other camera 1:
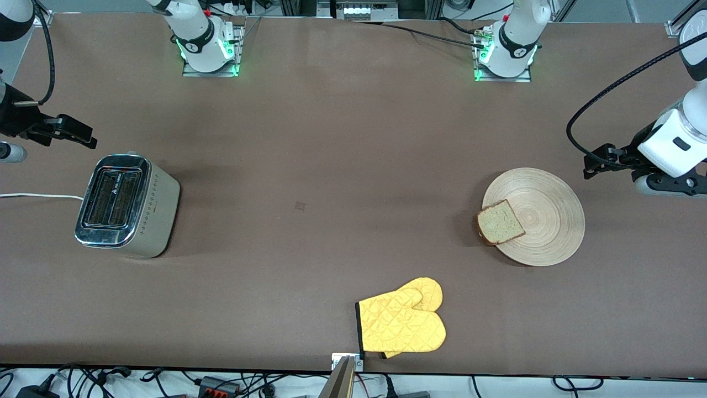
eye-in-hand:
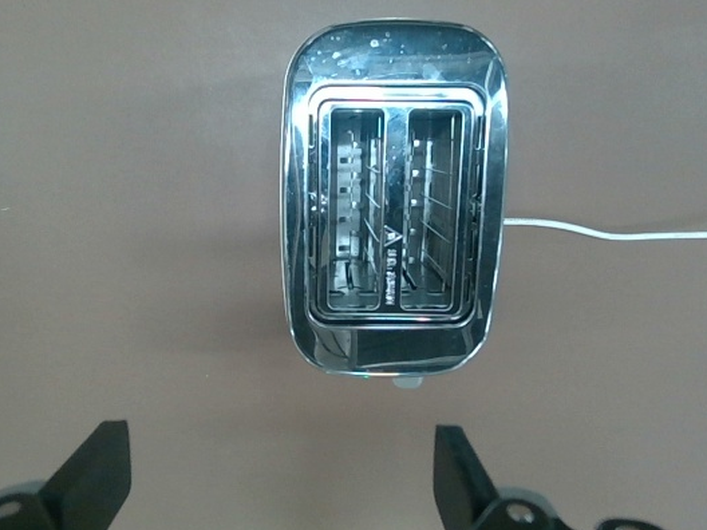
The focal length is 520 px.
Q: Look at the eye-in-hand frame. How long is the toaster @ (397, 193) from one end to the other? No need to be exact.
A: About 25 cm.
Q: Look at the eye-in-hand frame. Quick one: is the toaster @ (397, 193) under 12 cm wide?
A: No.
